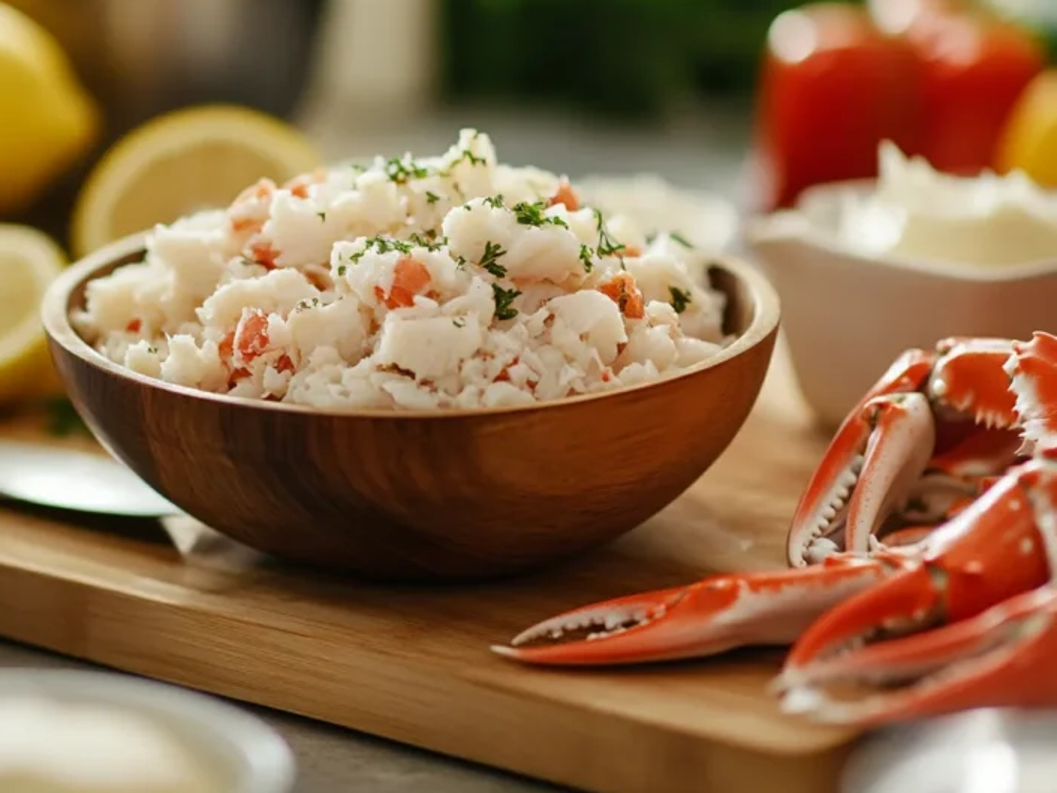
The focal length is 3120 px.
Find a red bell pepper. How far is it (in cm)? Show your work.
Location: (834, 98)
Edges: (786, 207), (867, 14)
Size in the image = sqrt((867 - 786)**2 + (207 - 14)**2) = 209 px
Real size ~ 7.2 cm
Distance from the camera = focal length * real size / size in the image = 3120 * 7.2 / 209 = 107.5 cm
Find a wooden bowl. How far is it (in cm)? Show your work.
Location: (418, 457)
Edges: (99, 439), (719, 451)
Size in the image = sqrt((719 - 99)**2 + (451 - 439)**2) = 620 px
Real size ~ 14.8 cm
Distance from the camera = focal length * real size / size in the image = 3120 * 14.8 / 620 = 74.5 cm
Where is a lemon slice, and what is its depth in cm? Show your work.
Location: (183, 171)
Edges: (74, 213), (294, 127)
Size in the image = sqrt((294 - 74)**2 + (213 - 127)**2) = 236 px
Real size ~ 7.3 cm
Distance from the camera = focal length * real size / size in the image = 3120 * 7.3 / 236 = 96.5 cm
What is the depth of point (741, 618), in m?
0.720
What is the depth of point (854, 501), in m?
0.761
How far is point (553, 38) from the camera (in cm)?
126.2
